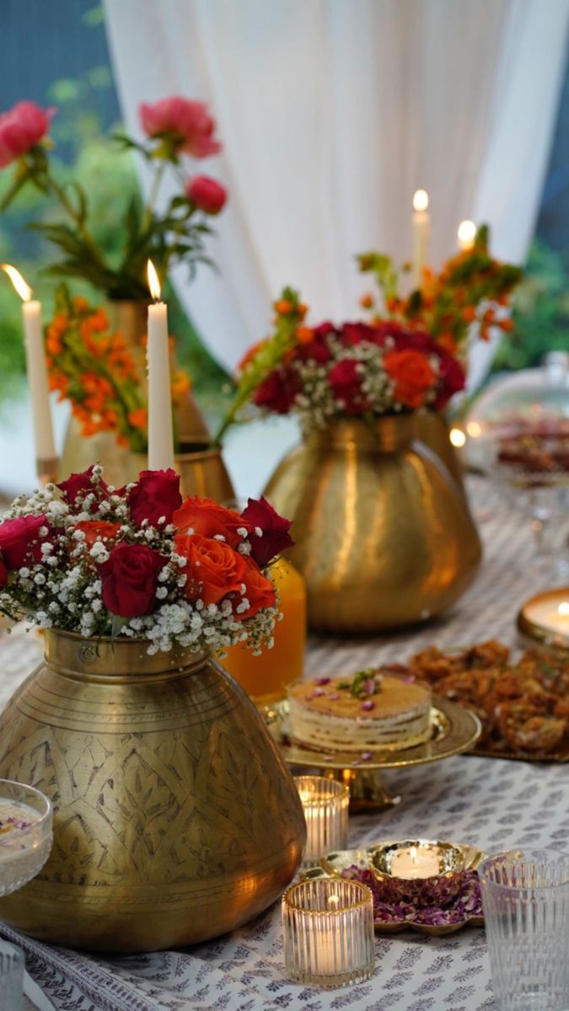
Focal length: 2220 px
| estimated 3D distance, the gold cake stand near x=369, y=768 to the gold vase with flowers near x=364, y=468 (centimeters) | 53.1 |
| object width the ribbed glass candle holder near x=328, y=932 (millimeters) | 62 |
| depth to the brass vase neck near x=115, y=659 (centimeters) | 153.7 |
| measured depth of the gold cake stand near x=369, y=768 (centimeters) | 176.3 |
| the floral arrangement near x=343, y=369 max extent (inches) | 8.7 |
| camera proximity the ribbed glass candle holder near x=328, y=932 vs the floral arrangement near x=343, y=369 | ribbed glass candle holder |
